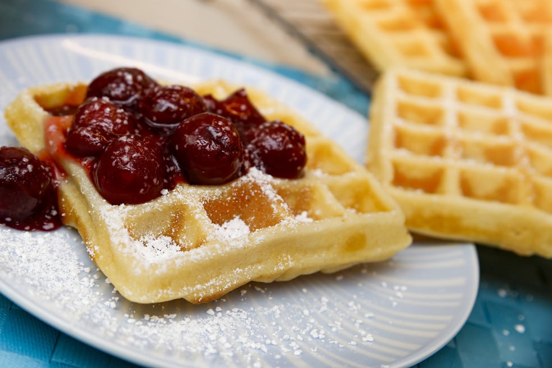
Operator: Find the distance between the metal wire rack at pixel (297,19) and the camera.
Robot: Approximately 49.6 cm
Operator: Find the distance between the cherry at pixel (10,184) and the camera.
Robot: Approximately 27.5 cm
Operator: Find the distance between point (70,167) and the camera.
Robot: Approximately 29.2 cm
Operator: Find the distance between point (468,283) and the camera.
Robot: Approximately 31.4 cm
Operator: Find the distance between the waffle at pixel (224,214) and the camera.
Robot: Approximately 29.8 cm
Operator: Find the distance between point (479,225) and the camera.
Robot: Approximately 33.6 cm
